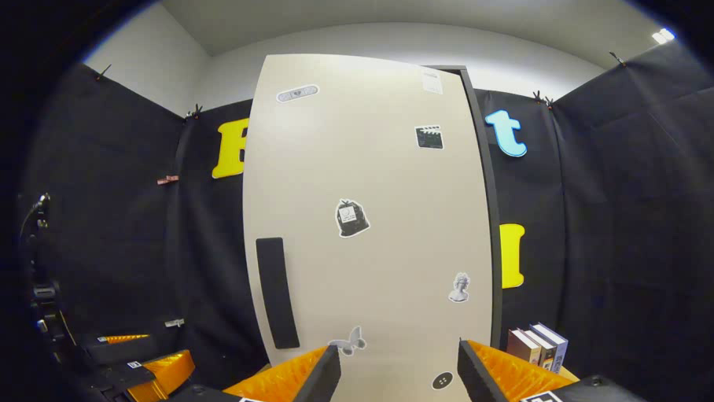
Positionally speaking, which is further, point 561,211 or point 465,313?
point 561,211

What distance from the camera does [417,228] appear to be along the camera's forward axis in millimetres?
328

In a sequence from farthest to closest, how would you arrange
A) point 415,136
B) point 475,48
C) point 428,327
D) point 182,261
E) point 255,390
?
1. point 475,48
2. point 182,261
3. point 415,136
4. point 428,327
5. point 255,390

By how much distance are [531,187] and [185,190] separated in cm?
142.7

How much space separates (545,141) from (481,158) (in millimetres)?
861

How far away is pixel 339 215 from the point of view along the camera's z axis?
31.1 cm

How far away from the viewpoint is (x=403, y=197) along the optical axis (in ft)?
1.09

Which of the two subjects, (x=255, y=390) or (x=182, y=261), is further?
(x=182, y=261)

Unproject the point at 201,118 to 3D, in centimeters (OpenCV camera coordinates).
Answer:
(-72.7, -45.4, 95.3)

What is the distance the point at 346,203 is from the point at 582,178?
1.03 meters

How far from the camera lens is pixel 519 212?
2.803ft

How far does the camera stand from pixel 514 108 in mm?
948

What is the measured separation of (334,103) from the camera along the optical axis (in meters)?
0.34

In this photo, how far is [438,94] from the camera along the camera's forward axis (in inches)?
14.91

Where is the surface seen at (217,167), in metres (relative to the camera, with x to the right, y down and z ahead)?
(-0.563, -0.166, 0.900)

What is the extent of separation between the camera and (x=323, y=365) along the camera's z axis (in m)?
0.11

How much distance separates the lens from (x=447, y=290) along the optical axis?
31.9 cm

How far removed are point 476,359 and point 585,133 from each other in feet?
3.81

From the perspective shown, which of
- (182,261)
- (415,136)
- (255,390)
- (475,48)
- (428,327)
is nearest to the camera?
(255,390)

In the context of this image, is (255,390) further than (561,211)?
No

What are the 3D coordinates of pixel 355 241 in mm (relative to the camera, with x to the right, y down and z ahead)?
(-3, 57, 309)

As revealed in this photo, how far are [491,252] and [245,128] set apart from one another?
0.98 metres

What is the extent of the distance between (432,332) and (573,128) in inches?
45.08
